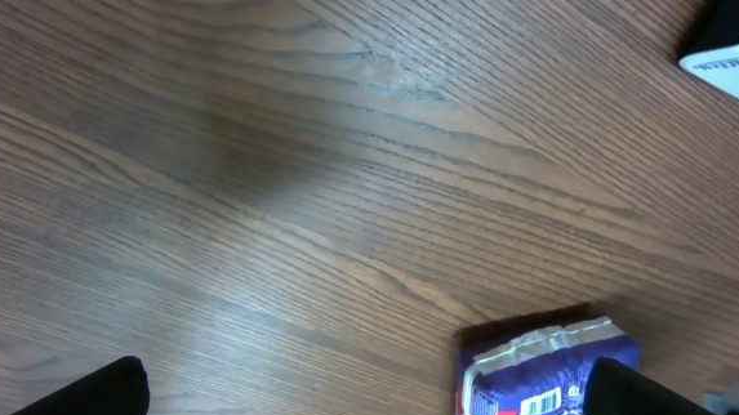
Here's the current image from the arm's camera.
remaining end effector advance to the white barcode scanner: 7 in
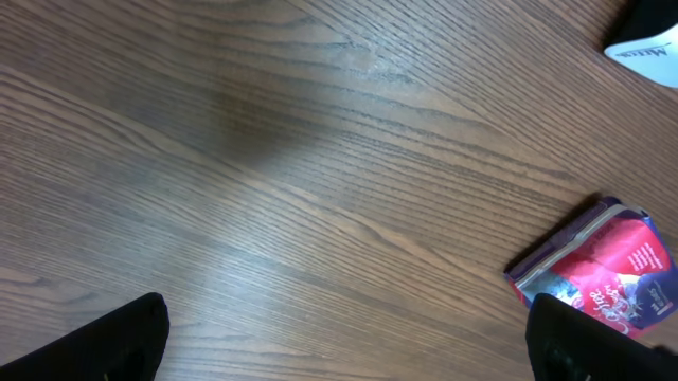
remaining end effector advance to the packet: 7 in
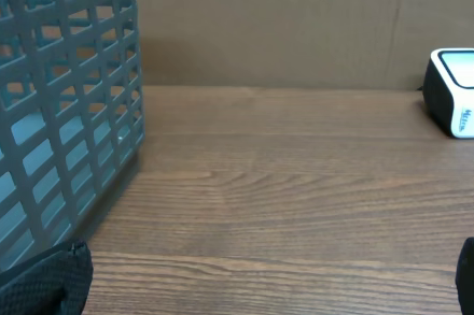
remaining end effector advance to the white barcode scanner: 14 in
